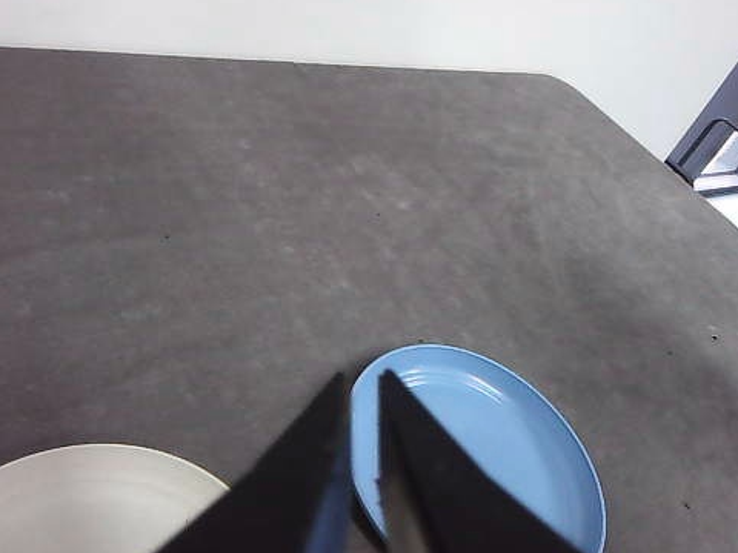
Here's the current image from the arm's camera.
Operator: how far is the blue plate at (x=494, y=446) off the gripper line vertically in the hand cam
No need to be exact.
Robot: 27 cm down
Operator: my fingertips and the white plate at (x=49, y=518): how far apart? No need to be exact.
Robot: 34 cm
Operator: how much further does the gripper need to advance to be level with the blue plate at (x=494, y=446)
No need to be exact.
Robot: 34 cm
Operator: Relative to my gripper, is the blue plate at (x=494, y=446) on the left or the right?
Robot: right
